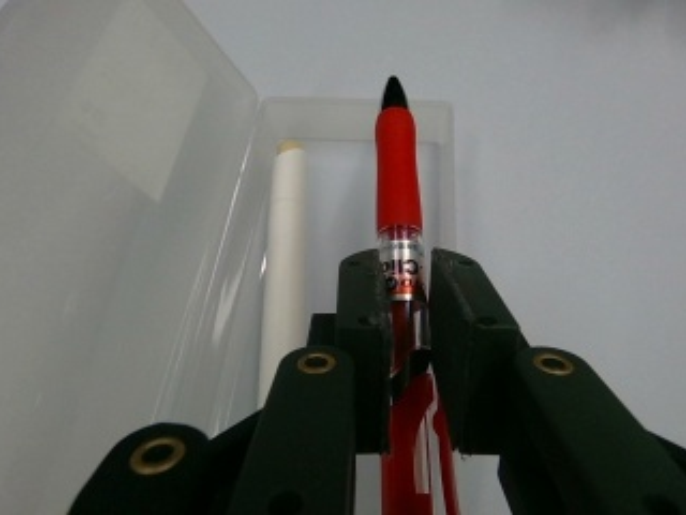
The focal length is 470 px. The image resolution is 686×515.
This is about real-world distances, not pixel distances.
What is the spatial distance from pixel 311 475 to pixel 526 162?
0.527 ft

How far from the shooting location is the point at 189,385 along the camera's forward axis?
0.14 metres

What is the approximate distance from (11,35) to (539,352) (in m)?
0.13

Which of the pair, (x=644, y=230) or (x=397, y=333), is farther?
(x=644, y=230)

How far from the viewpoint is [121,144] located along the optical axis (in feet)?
0.41

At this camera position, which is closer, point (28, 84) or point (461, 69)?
point (28, 84)

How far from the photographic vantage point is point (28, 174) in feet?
0.34

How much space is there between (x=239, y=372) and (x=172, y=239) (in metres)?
0.05

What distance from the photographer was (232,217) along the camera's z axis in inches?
6.90

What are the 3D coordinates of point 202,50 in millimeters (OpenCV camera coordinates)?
(-47, -70, 160)

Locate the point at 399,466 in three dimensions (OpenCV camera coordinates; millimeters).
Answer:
(10, 36, 80)

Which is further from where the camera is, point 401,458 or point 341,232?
point 341,232

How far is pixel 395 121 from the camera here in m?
0.12

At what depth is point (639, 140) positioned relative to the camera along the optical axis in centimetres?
17.9

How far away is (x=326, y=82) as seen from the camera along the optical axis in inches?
8.30

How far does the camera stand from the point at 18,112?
4.08 inches

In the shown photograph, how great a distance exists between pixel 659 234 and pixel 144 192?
0.17 metres
